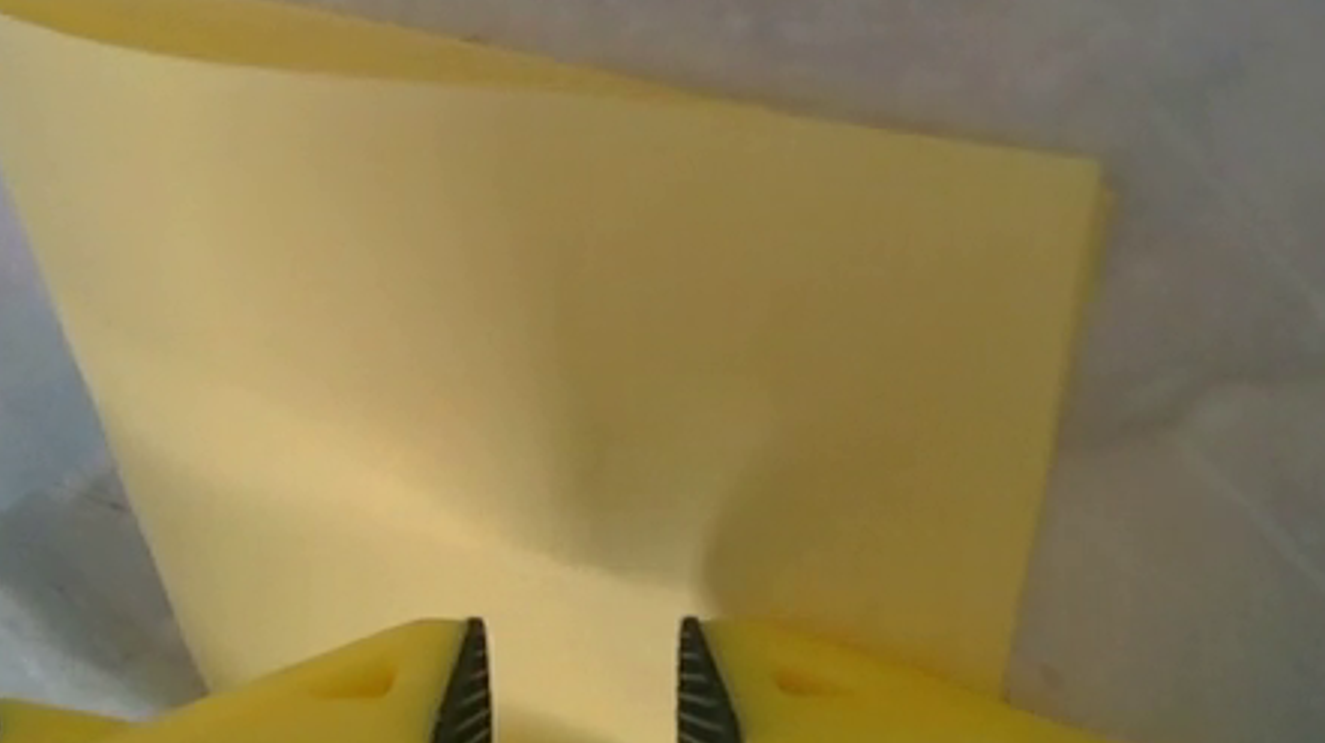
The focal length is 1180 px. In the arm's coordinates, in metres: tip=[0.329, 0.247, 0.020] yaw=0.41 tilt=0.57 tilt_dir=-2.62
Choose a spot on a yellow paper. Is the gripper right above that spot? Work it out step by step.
Yellow paper: pixel (574, 358)
Where the gripper would land: (635, 611)
Offset right in the picture: about -0.005 m
Offset up in the picture: about 0.025 m
Picture right, in the arm's axes = (cos(yaw), sin(yaw)) = (cos(0.41), sin(0.41)) = (0.917, 0.399)
Picture up, in the arm's axes = (-sin(yaw), cos(yaw)) = (-0.399, 0.917)
Move = offset right * picture right + offset up * picture up = -0.005 * (0.917, 0.399) + 0.025 * (-0.399, 0.917) = (-0.015, 0.021) m
New position = tip + move = (0.329, 0.247) + (-0.015, 0.021) = (0.314, 0.268) m
Length of the move = sqrt((-0.015)^2 + 0.021^2) = 0.026 m
Lined up (within 0.02 m)? 0.026 >= 0.02, so no
